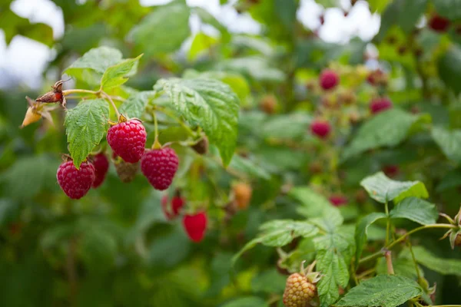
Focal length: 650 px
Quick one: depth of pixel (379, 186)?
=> 388 millimetres.
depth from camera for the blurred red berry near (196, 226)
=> 451 millimetres.
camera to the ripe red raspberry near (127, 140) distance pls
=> 329 millimetres.
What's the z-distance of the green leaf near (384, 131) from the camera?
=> 483 millimetres.
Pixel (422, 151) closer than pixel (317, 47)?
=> Yep.
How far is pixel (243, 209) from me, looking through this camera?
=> 517 millimetres.
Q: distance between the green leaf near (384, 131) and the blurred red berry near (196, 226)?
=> 157 millimetres.
